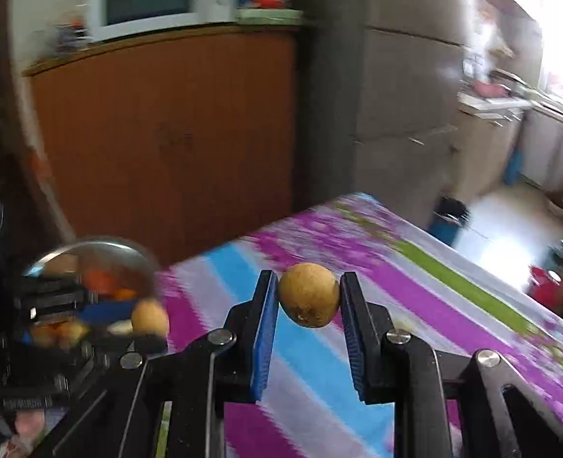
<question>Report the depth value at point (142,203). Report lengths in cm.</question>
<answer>87.0 cm</answer>
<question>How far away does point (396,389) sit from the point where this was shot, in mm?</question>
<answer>66 mm</answer>
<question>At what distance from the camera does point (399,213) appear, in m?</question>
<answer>1.165 m</answer>
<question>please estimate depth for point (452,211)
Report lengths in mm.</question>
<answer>1426 mm</answer>
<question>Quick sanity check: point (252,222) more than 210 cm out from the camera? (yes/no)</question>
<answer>no</answer>
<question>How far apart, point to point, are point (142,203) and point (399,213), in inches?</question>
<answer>38.1 in</answer>
